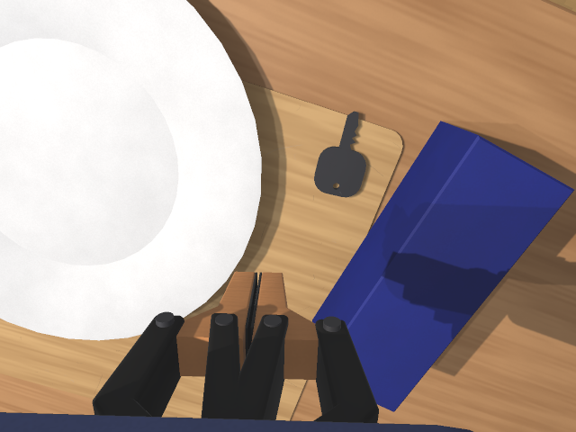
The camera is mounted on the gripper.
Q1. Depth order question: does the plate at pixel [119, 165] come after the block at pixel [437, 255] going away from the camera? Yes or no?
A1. yes

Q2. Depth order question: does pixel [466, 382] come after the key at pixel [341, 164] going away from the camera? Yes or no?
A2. yes

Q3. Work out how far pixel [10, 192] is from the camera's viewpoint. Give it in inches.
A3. About 9.7 inches from the camera.

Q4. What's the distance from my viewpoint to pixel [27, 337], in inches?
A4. 11.3 inches from the camera.

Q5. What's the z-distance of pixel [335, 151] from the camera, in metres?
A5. About 0.229 metres.

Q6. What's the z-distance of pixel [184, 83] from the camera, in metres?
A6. Around 0.213 metres.

